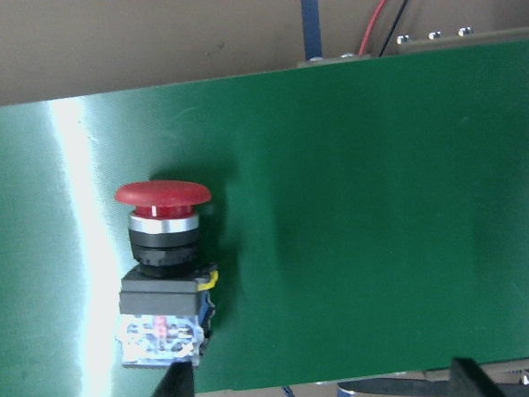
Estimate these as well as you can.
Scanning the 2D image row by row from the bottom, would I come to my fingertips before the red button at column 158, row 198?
yes
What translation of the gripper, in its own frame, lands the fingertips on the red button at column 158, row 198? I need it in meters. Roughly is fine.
left by 0.06 m, then up by 0.07 m, then forward by 0.02 m
